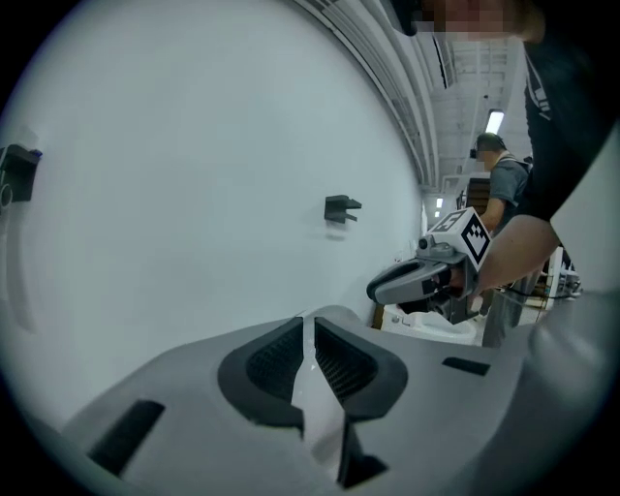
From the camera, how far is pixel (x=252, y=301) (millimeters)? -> roughly 420 mm
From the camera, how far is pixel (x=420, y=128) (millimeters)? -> roughly 1336 mm
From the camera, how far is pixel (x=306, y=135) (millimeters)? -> roughly 505 mm
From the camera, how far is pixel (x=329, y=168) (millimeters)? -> roughly 620 mm
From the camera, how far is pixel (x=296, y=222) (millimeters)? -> roughly 519 mm
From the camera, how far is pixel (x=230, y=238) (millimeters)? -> roughly 362 mm
